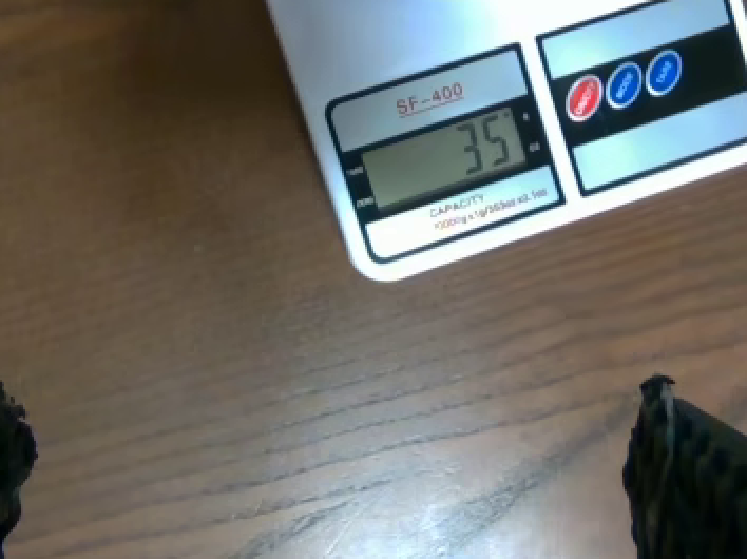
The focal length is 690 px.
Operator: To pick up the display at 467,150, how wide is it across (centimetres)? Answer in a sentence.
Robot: In reality, the display at 467,150 is 2.0 centimetres wide.
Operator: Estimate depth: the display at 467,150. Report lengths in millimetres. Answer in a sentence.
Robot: From where the picture was taken, the display at 467,150 is about 223 millimetres away.
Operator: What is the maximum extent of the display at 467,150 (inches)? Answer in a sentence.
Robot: Lengthwise, the display at 467,150 comes in at around 2.0 inches.
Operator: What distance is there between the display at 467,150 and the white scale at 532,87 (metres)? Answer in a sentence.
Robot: A straight line from the display at 467,150 to the white scale at 532,87 would be 0.030 metres long.
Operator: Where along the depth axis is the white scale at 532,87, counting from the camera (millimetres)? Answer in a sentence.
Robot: The z-distance from the camera to the white scale at 532,87 is 224 millimetres.
